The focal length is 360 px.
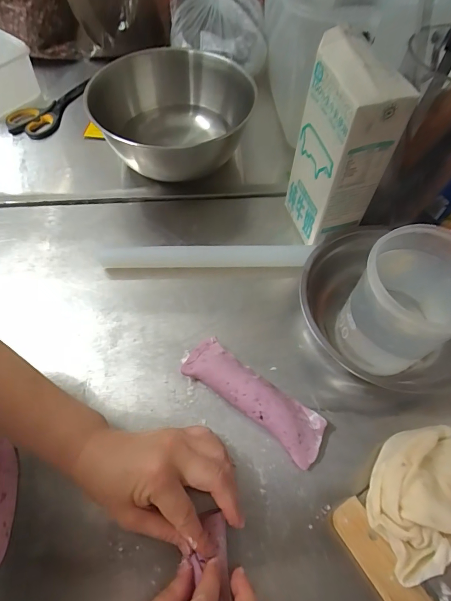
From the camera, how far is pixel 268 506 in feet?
1.043

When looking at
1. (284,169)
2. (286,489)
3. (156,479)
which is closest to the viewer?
(156,479)

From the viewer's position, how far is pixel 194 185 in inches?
19.59

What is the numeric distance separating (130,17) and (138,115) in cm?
21.9

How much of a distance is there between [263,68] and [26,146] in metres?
0.401

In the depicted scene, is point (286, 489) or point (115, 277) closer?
point (286, 489)

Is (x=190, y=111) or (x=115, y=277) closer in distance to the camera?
(x=115, y=277)

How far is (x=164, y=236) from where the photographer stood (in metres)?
0.480

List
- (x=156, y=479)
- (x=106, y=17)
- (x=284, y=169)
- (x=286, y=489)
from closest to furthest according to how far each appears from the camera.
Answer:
(x=156, y=479)
(x=286, y=489)
(x=284, y=169)
(x=106, y=17)

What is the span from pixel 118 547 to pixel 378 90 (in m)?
0.446

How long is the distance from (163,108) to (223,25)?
175mm

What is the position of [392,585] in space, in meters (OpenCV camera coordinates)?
(0.130, 0.222, 0.280)

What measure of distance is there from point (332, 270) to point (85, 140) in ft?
1.429

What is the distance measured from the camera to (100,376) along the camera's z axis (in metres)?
0.378

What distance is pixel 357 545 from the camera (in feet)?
0.966

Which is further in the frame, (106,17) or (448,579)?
(106,17)

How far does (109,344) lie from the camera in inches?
15.55

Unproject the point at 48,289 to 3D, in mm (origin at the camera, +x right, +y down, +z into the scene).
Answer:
(-212, -13, 431)

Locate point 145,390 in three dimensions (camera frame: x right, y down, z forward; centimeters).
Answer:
(-8.3, 9.4, 37.2)

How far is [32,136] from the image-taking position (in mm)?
576

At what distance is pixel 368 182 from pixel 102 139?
409 mm

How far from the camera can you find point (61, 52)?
662 millimetres

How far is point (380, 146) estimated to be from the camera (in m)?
0.329
